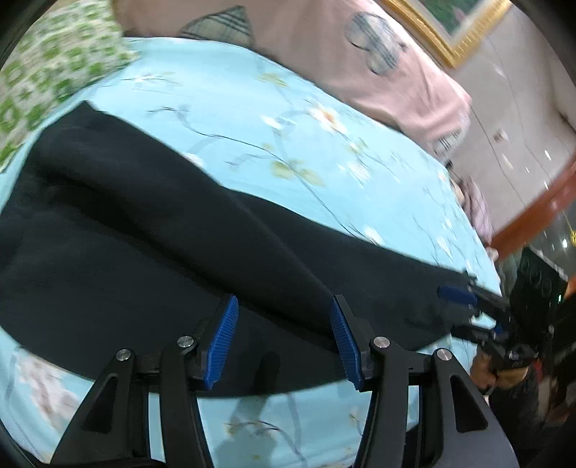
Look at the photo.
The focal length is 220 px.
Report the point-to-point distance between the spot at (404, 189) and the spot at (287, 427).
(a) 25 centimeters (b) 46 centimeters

b

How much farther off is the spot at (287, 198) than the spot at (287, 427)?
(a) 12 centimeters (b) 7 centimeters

a

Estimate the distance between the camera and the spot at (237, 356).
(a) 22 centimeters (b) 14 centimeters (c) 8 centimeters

b

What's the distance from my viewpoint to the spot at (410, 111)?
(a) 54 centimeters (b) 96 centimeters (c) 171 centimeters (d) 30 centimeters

a

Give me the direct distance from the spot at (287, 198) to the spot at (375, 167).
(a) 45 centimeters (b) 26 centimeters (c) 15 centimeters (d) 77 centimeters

b

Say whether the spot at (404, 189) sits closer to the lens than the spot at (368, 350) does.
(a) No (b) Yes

a

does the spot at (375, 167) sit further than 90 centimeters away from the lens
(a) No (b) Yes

a

